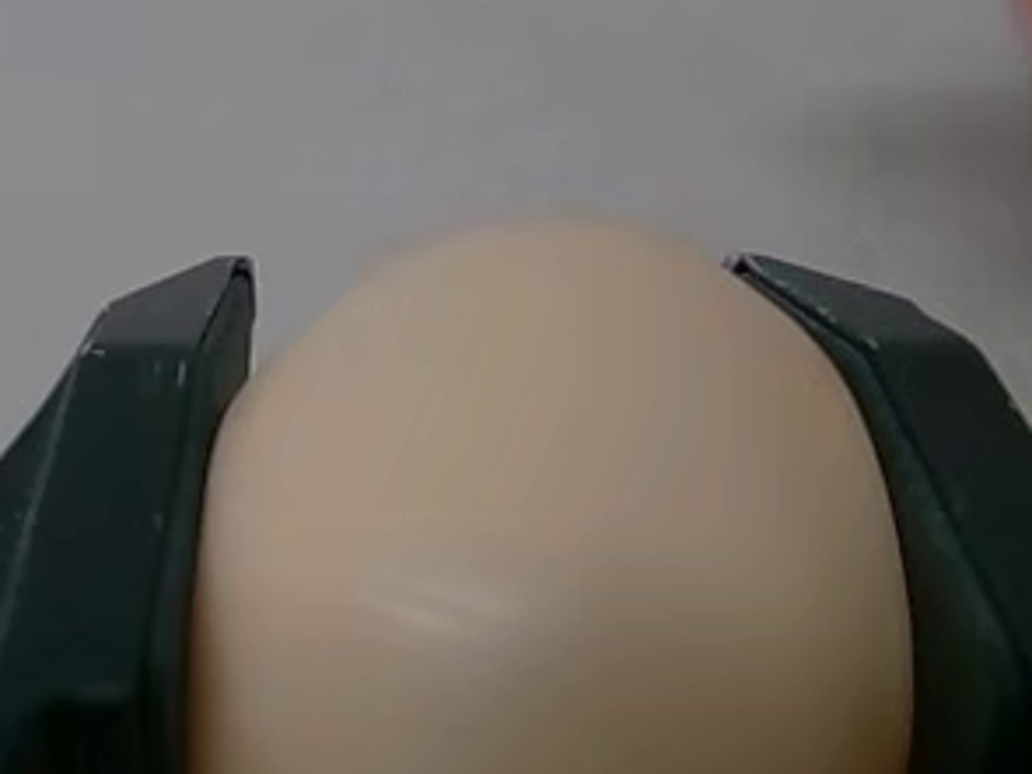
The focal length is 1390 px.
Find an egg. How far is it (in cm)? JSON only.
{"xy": [547, 695], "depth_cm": 6.1}
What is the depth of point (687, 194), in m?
0.121
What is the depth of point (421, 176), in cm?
12.9
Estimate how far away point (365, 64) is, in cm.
14.2
